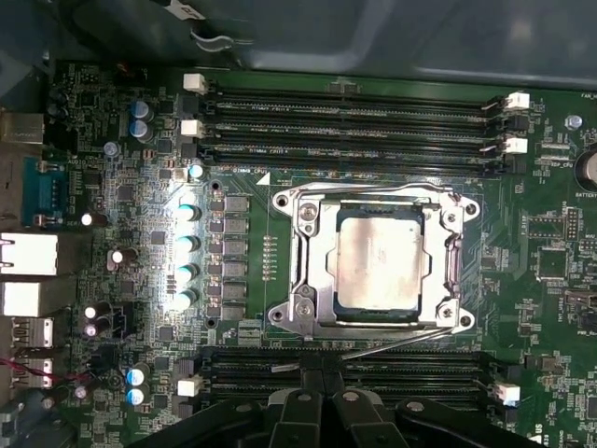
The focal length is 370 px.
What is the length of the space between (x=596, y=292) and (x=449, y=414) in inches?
5.24

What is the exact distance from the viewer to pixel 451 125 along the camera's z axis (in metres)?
0.183

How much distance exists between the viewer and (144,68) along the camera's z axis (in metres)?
0.179

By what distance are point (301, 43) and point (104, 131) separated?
0.103 meters

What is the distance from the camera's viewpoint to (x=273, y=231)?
0.597 feet

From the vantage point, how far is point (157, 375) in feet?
0.593

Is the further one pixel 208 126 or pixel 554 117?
pixel 554 117

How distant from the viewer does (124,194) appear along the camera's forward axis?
178 millimetres

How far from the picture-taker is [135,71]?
0.173 metres

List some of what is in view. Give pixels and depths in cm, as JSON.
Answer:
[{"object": "cpu", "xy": [381, 266], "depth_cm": 17.7}, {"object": "green motherboard", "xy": [122, 140], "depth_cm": 17.8}]

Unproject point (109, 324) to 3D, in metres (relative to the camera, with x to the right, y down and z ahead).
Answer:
(-0.090, 0.046, 0.175)

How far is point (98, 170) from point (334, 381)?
0.477 feet

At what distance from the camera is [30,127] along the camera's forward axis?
0.497 ft

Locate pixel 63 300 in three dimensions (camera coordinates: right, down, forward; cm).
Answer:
(-10.7, 3.3, 16.7)

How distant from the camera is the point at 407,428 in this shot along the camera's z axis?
0.110m

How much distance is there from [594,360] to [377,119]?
0.170 meters

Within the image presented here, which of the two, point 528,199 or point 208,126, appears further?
point 528,199
